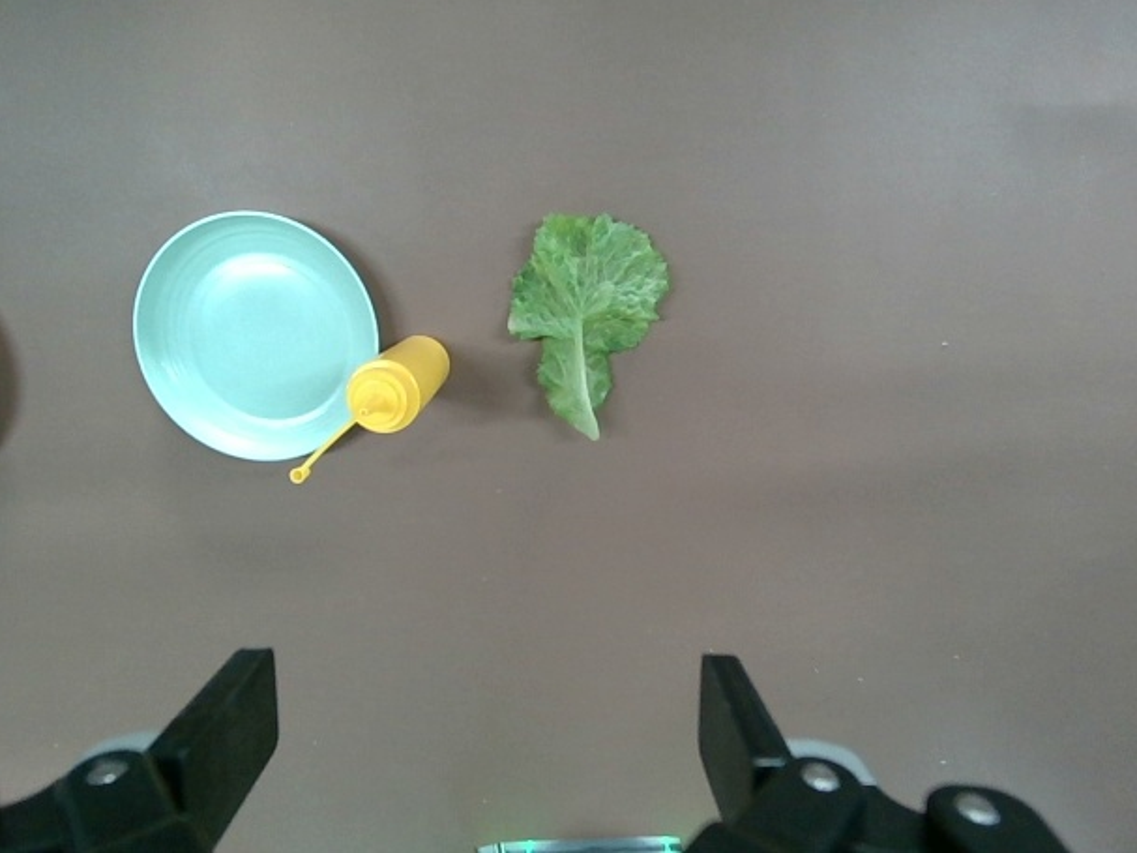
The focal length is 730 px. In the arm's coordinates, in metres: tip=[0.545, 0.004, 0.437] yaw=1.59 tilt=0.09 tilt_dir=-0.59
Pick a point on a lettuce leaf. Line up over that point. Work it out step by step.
Lettuce leaf: at (589, 289)
Where the gripper would land: (551, 380)
Gap right in the picture ~ 0.029 m
Gap up in the picture ~ 0.071 m
Picture right, in the arm's axes = (cos(yaw), sin(yaw)) = (cos(1.59), sin(1.59)) = (-0.019, 1.000)
Picture up, in the arm's axes = (-sin(yaw), cos(yaw)) = (-1.000, -0.019)
Move = gap right * picture right + gap up * picture up = 0.029 * (-0.019, 1.000) + 0.071 * (-1.000, -0.019) = (-0.072, 0.028) m
Goal = tip + move = (0.545, 0.004) + (-0.072, 0.028) = (0.473, 0.032) m
Distance to move = sqrt((-0.072)**2 + 0.028**2) = 0.077 m
Already lined up (within 0.02 m)? 0.077 >= 0.02, so no
